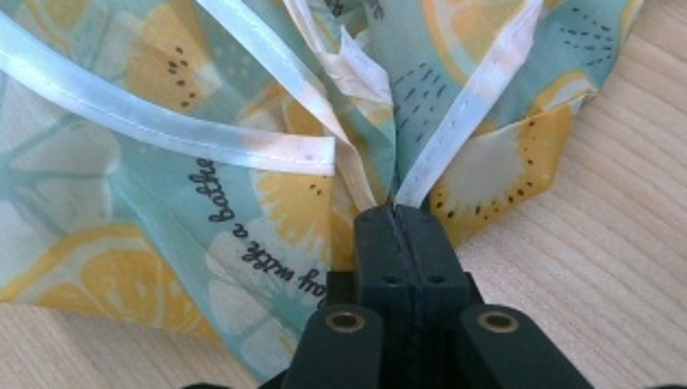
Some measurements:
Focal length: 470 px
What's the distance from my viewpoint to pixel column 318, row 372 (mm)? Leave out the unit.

59

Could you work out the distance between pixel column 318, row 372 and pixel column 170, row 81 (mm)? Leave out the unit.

69

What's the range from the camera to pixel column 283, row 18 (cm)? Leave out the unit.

10.5

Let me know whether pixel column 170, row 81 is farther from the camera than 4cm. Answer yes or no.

Yes.

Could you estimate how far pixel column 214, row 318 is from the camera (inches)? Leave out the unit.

3.5

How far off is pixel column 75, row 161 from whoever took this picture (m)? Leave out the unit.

0.091

